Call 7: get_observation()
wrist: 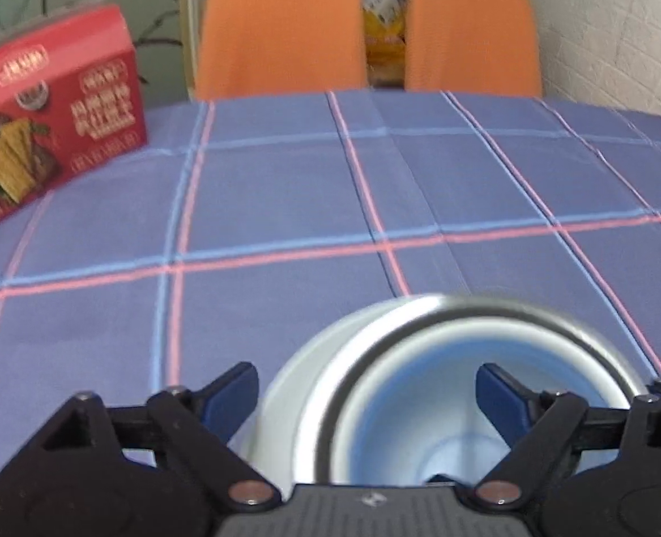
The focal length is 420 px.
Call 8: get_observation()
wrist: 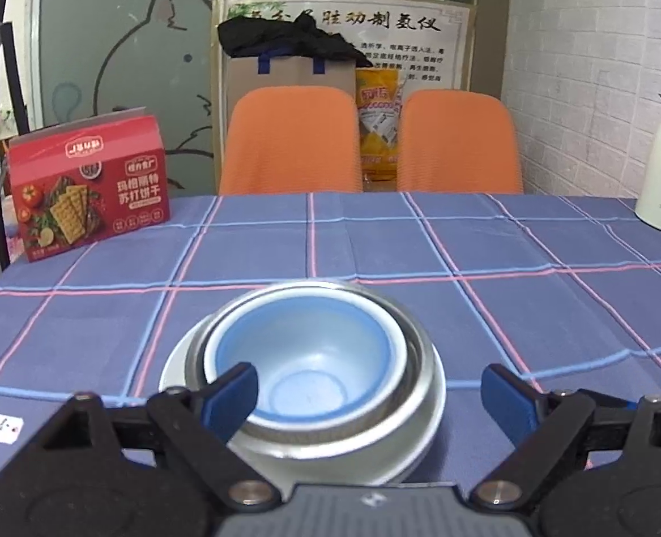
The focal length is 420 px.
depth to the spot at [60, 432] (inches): 3.0
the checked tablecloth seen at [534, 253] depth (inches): 19.2
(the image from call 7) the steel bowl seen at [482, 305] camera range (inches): 6.0
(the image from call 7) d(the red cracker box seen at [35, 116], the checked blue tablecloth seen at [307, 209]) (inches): 10.7
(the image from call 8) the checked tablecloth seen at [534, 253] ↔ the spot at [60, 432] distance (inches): 20.6
